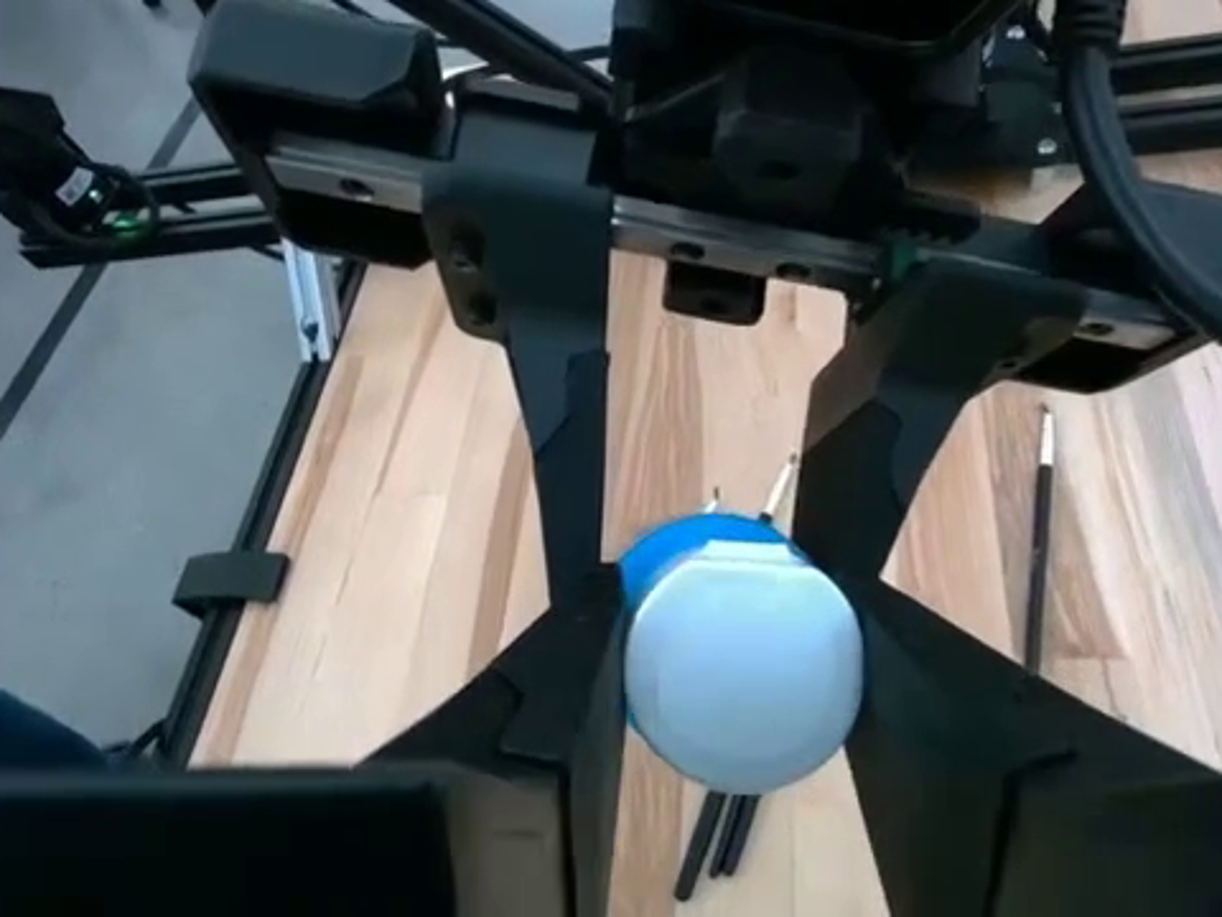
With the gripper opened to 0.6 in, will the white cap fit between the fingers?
No
